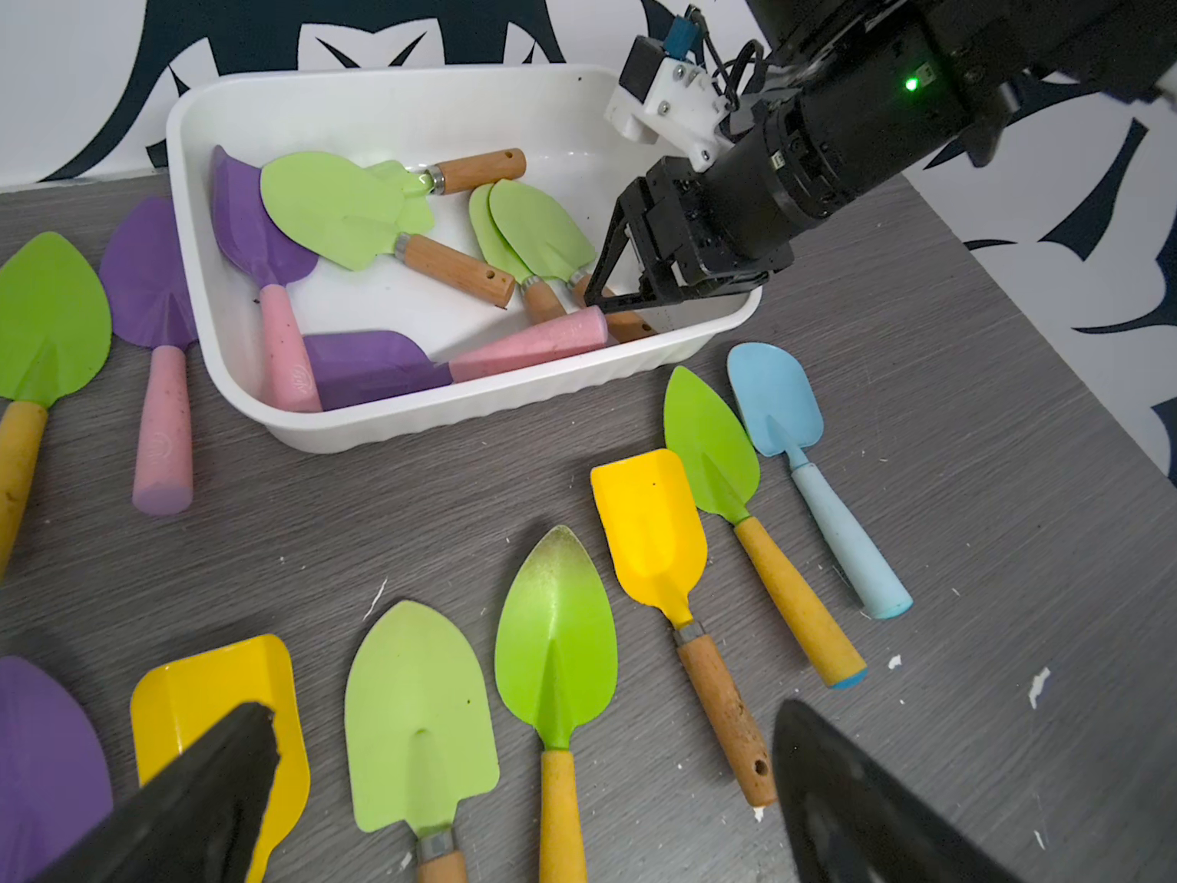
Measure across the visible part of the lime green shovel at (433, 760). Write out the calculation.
Real span: about 7.3 cm
Edge pixels: (349, 770), (496, 754)
Span in the image = sqrt((496 - 349)^2 + (770 - 754)^2) = 148 px
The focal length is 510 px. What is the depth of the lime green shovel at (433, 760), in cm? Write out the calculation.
Depth = focal length * real span / span in the image = 510 * 7.3 / 148 = 25.2 cm
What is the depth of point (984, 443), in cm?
44.2
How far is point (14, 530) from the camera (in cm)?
25.1
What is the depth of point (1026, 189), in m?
0.553
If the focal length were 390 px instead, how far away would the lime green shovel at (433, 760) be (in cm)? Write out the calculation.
Depth = focal length * real span / span in the image = 390 * 7.3 / 148 = 19.2 cm
